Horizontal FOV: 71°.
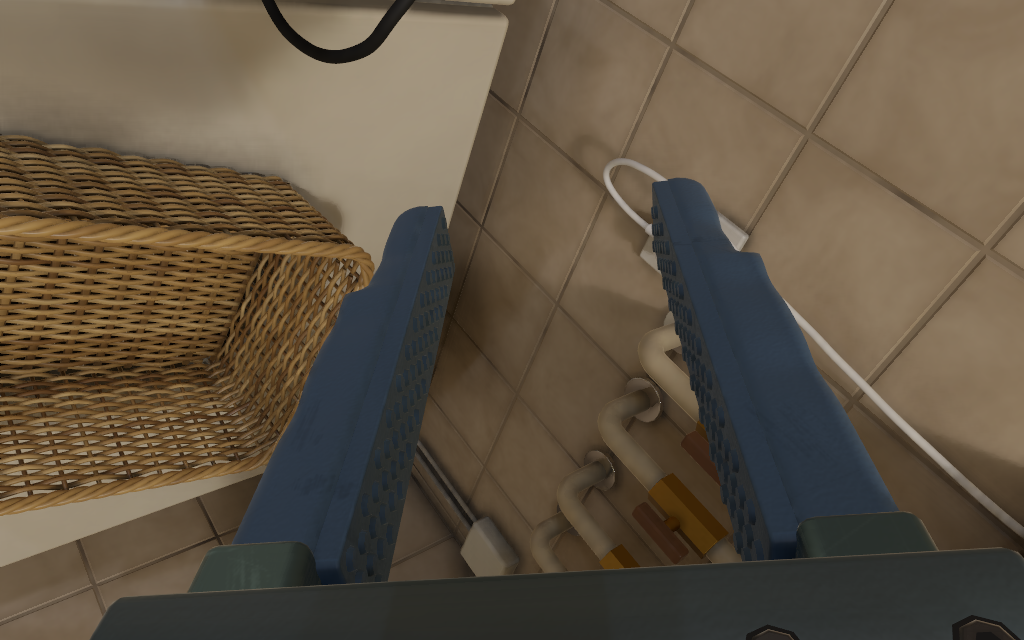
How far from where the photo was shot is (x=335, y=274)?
1.942 feet

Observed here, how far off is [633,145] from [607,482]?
0.368 metres

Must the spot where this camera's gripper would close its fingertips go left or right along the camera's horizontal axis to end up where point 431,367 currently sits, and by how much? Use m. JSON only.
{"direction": "left", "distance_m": 0.024}

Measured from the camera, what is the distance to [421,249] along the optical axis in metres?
0.146

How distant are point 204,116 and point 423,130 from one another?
204 mm

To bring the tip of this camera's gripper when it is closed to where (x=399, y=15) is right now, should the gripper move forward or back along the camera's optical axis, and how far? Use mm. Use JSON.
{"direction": "forward", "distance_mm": 126}

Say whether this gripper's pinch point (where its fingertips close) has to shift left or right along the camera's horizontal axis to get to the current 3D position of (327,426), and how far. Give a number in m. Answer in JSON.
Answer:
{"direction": "left", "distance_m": 0.035}

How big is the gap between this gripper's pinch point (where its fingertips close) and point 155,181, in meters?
0.418

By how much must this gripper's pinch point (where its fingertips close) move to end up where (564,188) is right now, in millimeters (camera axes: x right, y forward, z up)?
(47, 594, 118)

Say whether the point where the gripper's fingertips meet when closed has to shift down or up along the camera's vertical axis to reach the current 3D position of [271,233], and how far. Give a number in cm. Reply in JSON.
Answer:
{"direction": "up", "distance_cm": 3.9}

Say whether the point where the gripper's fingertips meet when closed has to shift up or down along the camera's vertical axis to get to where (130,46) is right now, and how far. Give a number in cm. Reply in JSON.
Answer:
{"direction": "up", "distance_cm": 15.8}

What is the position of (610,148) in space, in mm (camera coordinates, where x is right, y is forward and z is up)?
(97, 702, 168)

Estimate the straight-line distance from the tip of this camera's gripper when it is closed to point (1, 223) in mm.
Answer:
337

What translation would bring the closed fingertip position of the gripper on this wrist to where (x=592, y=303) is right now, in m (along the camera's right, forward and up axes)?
(0.077, 0.600, -0.004)

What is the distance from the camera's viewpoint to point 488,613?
0.198 ft

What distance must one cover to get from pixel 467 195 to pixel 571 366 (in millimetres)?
253

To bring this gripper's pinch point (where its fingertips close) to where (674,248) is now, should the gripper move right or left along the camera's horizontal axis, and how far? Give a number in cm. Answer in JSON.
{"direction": "right", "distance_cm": 2.1}

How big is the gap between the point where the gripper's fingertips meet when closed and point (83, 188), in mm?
400

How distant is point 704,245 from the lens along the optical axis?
130 mm

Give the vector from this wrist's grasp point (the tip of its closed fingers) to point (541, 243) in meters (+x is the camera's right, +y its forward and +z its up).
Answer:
(0.024, 0.640, 0.064)
